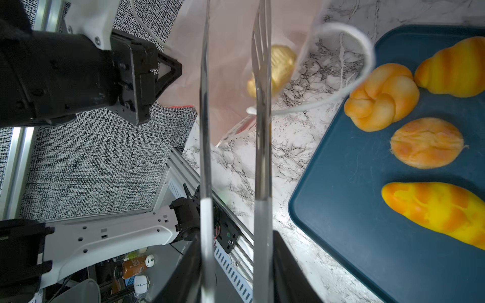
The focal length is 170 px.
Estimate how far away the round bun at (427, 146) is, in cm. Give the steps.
True size ≈ 6.5 cm
Edges: (424, 118), (430, 168)
Size in the image = √((430 − 424)² + (168 − 118)²) = 50 px
Depth = focal length × true size / size in the image = 170 × 6.5 / 50 = 22.1 cm
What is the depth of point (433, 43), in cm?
26.3
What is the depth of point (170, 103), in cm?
22.6
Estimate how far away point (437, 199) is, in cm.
21.5
